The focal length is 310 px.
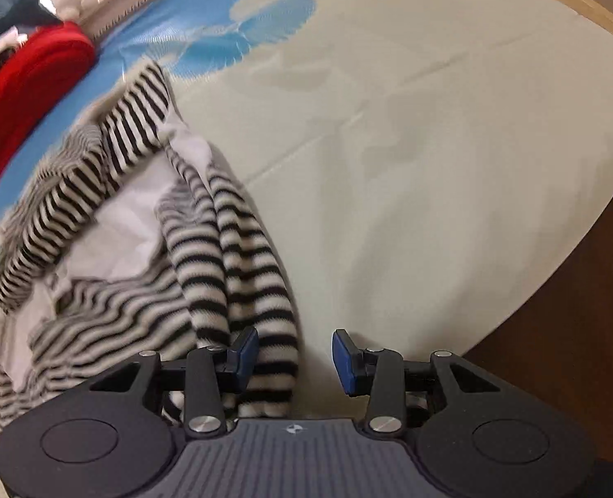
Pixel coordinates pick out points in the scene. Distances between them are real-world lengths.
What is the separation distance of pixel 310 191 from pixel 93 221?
25.6 cm

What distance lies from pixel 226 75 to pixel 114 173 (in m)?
0.179

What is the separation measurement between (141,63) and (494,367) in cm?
68.2

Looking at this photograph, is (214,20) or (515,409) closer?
(515,409)

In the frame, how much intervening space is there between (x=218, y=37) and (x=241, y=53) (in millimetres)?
106

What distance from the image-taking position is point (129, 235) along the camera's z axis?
0.259 m

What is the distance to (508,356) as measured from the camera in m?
0.143

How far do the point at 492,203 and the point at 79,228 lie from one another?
1.356 feet

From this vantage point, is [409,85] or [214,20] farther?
[214,20]

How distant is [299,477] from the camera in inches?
1.65

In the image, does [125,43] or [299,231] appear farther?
[125,43]

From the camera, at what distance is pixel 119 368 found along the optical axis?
73 millimetres

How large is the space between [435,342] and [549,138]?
196mm

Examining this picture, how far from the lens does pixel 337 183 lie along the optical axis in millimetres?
218

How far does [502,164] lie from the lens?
18.8 cm

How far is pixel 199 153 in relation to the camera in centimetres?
25.9

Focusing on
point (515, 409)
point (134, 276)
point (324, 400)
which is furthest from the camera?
point (134, 276)

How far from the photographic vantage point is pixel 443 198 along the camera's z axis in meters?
0.192

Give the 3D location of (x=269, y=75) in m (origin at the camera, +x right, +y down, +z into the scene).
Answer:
(-0.039, -0.191, 0.297)

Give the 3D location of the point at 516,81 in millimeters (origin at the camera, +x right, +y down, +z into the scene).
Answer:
(203, -166, 213)

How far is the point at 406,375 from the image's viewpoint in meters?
0.083

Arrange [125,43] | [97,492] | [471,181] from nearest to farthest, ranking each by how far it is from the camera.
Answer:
[97,492] → [471,181] → [125,43]

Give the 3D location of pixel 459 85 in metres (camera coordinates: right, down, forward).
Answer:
(0.139, -0.151, 0.226)
